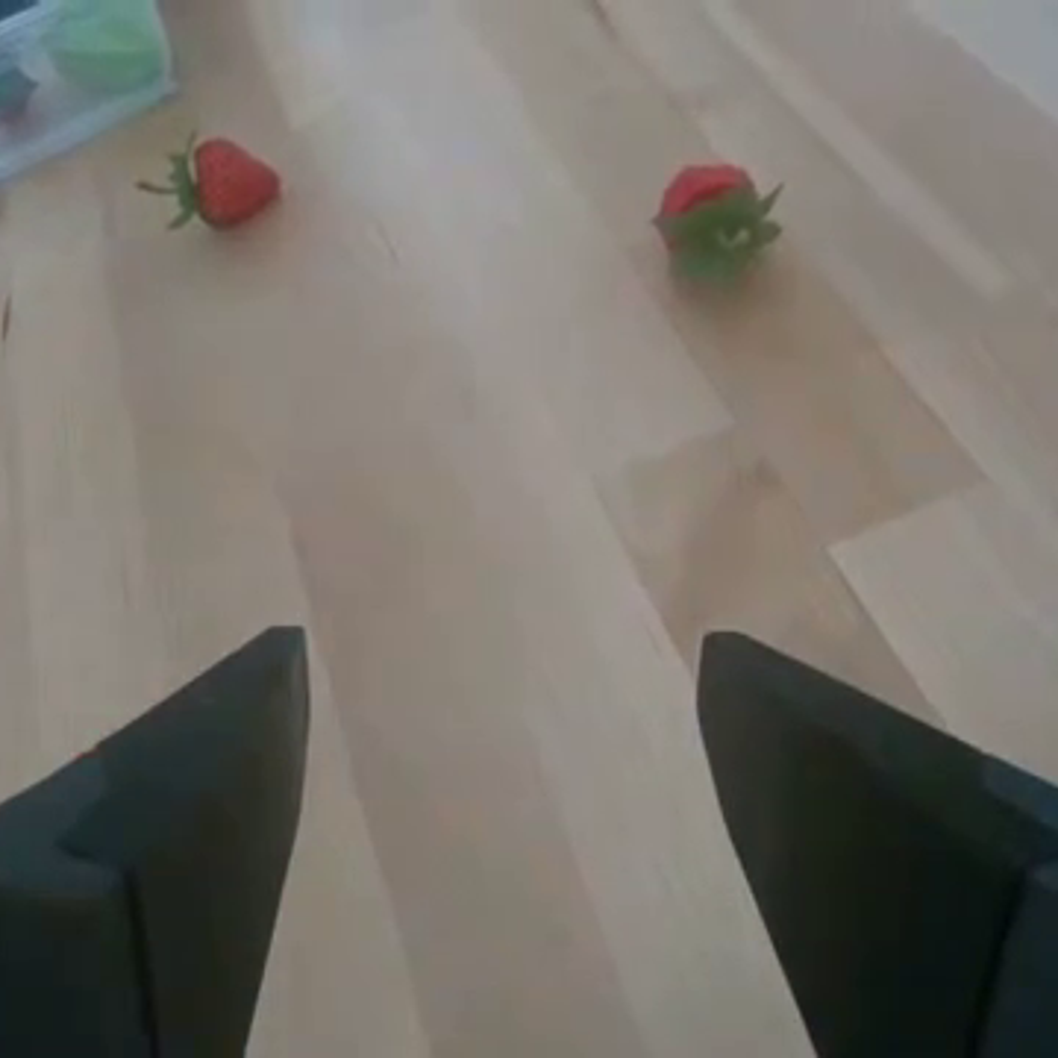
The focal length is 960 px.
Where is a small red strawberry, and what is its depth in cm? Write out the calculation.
Pixel: (224, 186)
Edge pixels: (177, 216), (252, 154)
Apparent size = sqrt((252 - 177)**2 + (216 - 154)**2) = 97 px
True size ~ 4.4 cm
Distance = focal length * true size / apparent size = 960 * 4.4 / 97 = 43.5 cm
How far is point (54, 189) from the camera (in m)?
0.466
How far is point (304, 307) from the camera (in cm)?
37.0
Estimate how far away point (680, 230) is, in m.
0.312
